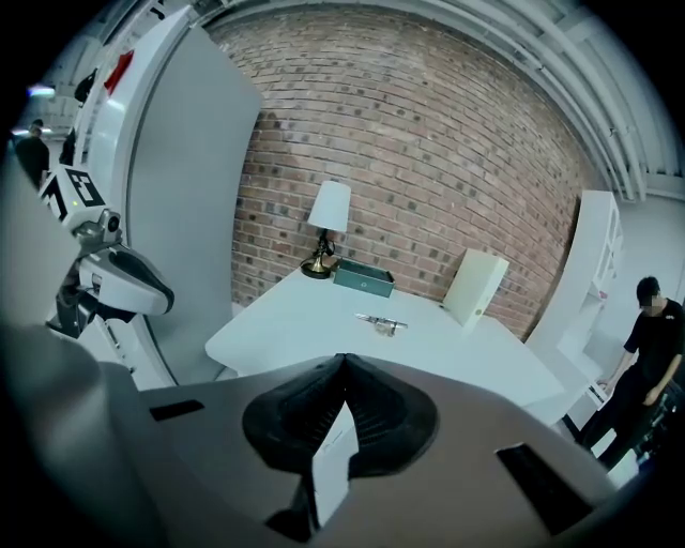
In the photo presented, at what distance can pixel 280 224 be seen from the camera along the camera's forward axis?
0.747m

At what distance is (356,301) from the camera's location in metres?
0.579

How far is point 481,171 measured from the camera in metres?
0.578

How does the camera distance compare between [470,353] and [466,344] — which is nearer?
[470,353]

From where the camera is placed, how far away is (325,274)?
27.10 inches

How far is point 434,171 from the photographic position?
0.613 m

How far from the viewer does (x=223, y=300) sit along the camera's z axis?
0.766 meters

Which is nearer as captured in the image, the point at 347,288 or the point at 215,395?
the point at 215,395

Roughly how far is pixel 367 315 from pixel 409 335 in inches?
5.75

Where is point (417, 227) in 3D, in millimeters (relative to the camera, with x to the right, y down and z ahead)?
(344, -213, 701)

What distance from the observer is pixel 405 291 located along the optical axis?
0.805 m

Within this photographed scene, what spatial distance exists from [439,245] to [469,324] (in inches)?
15.33

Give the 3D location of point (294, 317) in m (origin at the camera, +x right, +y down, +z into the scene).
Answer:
(-0.130, 0.117, 0.408)

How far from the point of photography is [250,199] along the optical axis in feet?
2.351

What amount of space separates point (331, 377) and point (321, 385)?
0.039ft

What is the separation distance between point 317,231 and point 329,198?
0.206 meters

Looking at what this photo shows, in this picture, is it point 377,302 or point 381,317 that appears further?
point 377,302

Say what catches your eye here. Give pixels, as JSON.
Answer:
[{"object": "thin white card", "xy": [335, 459]}]
